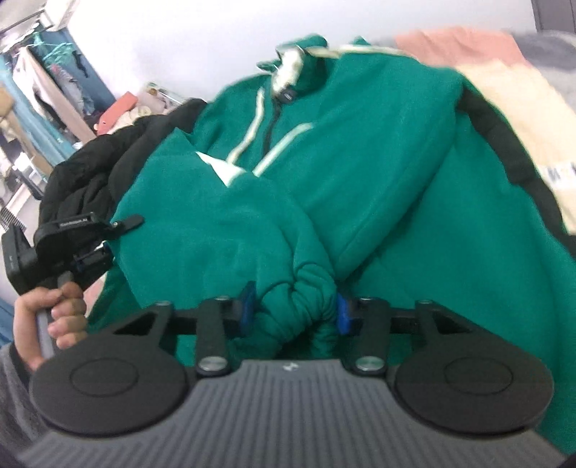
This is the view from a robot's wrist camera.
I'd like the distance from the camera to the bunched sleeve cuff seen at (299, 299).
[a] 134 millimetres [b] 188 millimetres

[a]

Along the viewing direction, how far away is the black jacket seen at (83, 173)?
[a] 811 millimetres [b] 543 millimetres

[b]

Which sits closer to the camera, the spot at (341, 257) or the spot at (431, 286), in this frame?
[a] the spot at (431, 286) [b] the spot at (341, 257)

[a]

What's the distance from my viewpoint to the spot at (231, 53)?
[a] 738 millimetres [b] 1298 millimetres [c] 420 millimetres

[b]

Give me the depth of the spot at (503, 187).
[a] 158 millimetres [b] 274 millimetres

[a]

